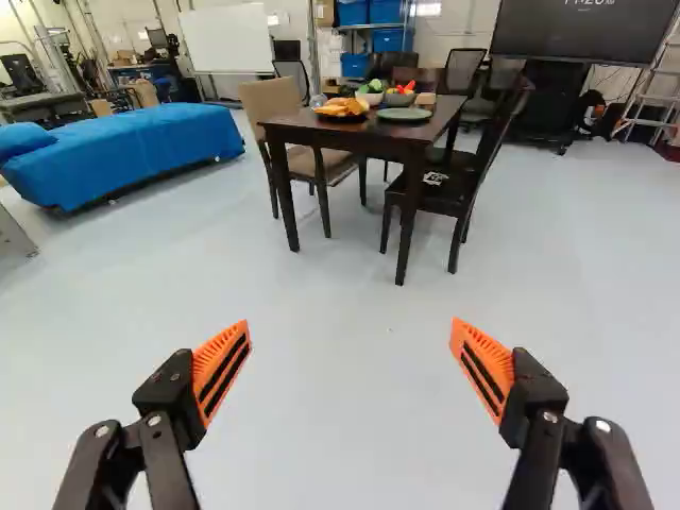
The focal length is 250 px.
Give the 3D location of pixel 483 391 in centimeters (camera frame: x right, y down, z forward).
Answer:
(7.3, 6.8, 13.6)

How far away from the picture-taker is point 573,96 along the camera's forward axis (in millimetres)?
2822

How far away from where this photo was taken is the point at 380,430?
0.833m

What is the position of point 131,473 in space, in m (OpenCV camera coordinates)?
(-0.093, 0.090, 0.105)

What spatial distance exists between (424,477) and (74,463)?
3.006 feet

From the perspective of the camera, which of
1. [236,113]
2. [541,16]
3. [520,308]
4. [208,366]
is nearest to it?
[208,366]

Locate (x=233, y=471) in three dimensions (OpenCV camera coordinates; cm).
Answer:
(-35.1, 62.6, 75.7)

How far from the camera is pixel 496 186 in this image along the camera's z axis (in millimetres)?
2291

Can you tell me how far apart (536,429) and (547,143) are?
14.315ft

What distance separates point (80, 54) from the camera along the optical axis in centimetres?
499.5

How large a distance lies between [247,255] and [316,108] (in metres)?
0.893

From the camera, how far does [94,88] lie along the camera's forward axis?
210.73 inches

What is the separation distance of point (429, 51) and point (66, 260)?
16.248ft

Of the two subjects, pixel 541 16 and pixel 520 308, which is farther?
pixel 541 16

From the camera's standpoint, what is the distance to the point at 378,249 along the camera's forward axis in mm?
1559

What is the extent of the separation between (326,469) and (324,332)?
19.17 inches

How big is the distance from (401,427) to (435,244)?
1.062 meters

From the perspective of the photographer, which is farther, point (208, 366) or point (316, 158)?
point (316, 158)

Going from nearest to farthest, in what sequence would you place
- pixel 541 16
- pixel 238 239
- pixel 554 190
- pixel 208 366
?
pixel 208 366, pixel 238 239, pixel 554 190, pixel 541 16

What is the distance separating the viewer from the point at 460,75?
3.240m

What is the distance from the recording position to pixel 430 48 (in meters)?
3.786

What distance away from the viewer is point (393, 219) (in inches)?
71.59

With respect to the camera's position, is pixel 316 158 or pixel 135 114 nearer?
pixel 316 158
